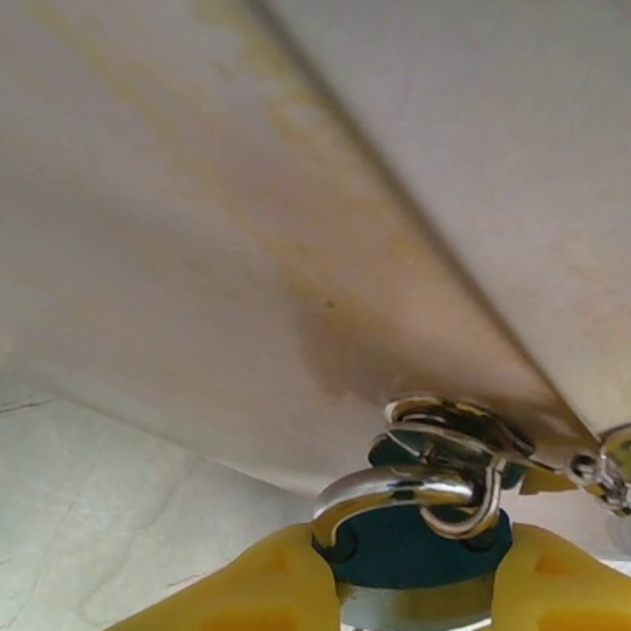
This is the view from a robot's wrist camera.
Question: how much to move the arm left or right and up or down so it lines up with the padlock at column 413, row 542
In inches, please.
Answer: 0.0 inches to the left / 0.4 inches up.

Question: What horizontal-and-vertical displacement aligns the gripper with the shackle at column 405, row 495 (inches)?
Answer: 0.1 inches to the left / 0.8 inches up.

